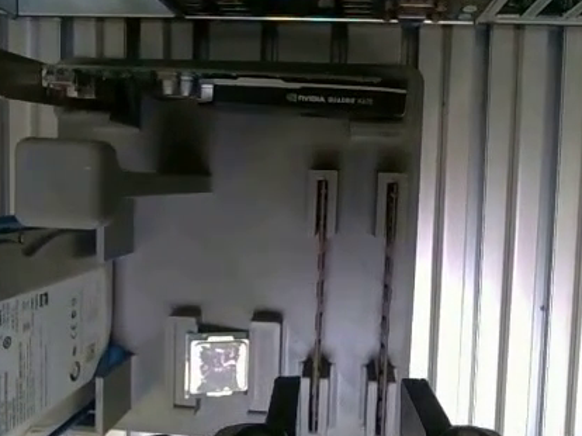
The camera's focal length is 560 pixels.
Query: Roughly how far is the hard drive seen at column 6, row 370 from the ram stick seen at column 321, row 301 in the actual scene? Report lengths in metres. Tell me briefly.
Result: ~0.155m
Query: Please report the distance between the lens and the processor chip seen at column 218, row 364. Report lengths in metres. Answer in a sentence.
Result: The camera is 0.313m from the processor chip seen at column 218, row 364.
Query: I'd like the distance from the camera to the hard drive seen at column 6, row 370. Report lengths in metres. Tell me briefly.
Result: Depth: 0.231m.
Query: How far does the ram stick seen at column 321, row 301 lie from the point of view of this shot? Report lengths in metres. Answer in a sentence.
Result: The camera is 0.308m from the ram stick seen at column 321, row 301.
Query: What's the distance from my viewpoint to point column 148, row 217? Report lengths in metres. Tell me briefly.
Result: Roughly 0.318m.
Query: How much distance separates the camera from the grey holder seen at column 245, row 244? Report lengths in metres. Answer in a sentence.
Result: I'd say 0.313m.
Query: Point column 26, row 301 is it farther from camera than point column 10, row 21? Return a boolean.
Result: false
